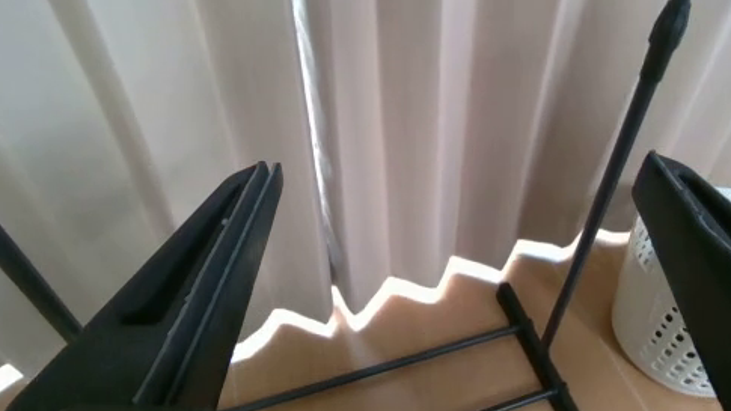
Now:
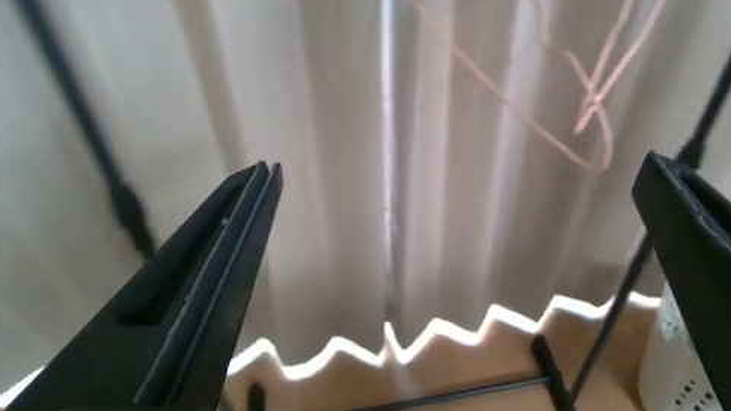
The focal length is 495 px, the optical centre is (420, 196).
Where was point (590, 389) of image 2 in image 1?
[562, 333]
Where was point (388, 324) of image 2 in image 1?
[335, 289]
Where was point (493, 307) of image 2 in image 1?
[452, 260]
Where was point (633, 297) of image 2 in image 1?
[600, 234]
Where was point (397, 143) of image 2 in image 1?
[315, 55]
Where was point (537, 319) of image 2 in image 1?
[500, 268]
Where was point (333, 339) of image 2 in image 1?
[274, 312]
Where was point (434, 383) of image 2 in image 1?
[393, 347]
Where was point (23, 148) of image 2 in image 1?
out of view
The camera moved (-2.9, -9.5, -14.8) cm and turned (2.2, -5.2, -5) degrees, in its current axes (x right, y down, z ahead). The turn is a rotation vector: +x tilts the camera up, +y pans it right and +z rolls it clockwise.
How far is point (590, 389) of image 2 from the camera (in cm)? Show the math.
In image 1: (562, 333)
Lens distortion: small
Corrected for the turn = (562, 333) rotated by (-2.2, 5.2, 5) degrees = (600, 373)
Shift in y = 373 - 389 = -16 px
Pixels from centre = 373 - 196 = 177 px
Depth = (focal length * move down - pixels from centre * move ahead) / shift = (495 * (-9.5) - 177 * (-14.8)) / (-16) = (-4702.5 - (-2619.6)) / (-16) = -2082.9 / (-16) = 130.2 cm
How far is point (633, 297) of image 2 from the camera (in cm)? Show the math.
In image 1: (600, 234)
Lens distortion: small
Corrected for the turn = (600, 234) rotated by (-2.2, 5.2, 5) degrees = (649, 273)
Shift in y = 273 - 297 = -24 px
Pixels from centre = 273 - 196 = 77 px
Depth = (focal length * move down - pixels from centre * move ahead) / shift = (495 * (-9.5) - 77 * (-14.8)) / (-24) = (-4702.5 - (-1139.6)) / (-24) = -3562.9 / (-24) = 148.5 cm
